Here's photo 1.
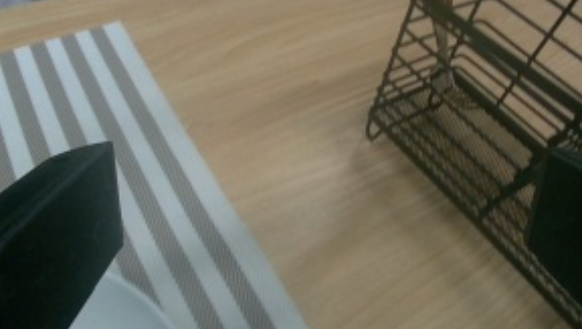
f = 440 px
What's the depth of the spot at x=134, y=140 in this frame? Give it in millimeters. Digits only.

287

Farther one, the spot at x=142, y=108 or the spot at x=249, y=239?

spot at x=142, y=108

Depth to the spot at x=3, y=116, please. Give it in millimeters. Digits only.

286

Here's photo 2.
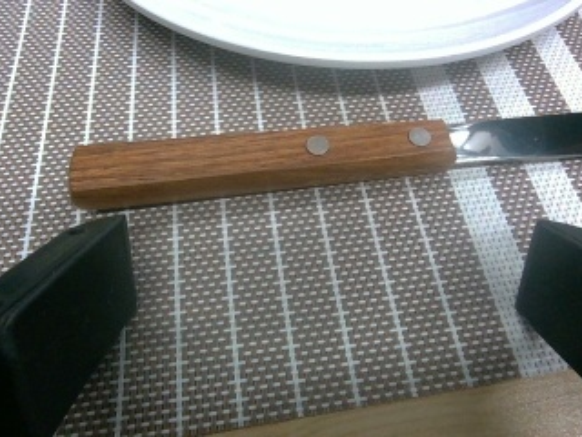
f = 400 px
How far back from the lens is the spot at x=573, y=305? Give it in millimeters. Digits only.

72

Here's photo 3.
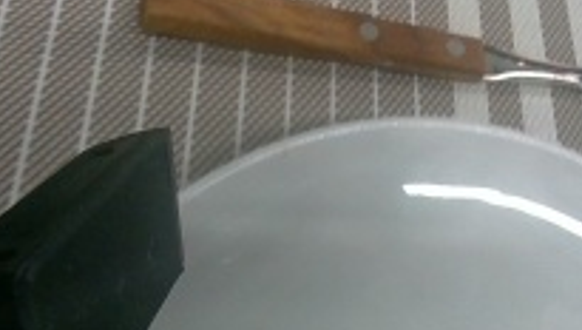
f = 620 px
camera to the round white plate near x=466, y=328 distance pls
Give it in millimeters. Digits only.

154

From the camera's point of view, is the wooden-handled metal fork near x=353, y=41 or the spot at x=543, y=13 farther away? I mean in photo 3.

spot at x=543, y=13

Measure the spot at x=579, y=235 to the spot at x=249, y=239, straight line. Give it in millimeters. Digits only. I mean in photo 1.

196

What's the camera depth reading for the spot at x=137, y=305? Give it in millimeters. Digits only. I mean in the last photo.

89

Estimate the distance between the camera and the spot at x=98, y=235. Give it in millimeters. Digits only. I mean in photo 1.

81

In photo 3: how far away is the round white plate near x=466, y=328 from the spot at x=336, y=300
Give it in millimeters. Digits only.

35

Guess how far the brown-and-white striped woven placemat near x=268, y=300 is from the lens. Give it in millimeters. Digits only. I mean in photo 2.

94

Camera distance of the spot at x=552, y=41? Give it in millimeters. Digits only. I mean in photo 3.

197

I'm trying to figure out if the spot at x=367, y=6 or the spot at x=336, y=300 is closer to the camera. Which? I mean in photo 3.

spot at x=336, y=300

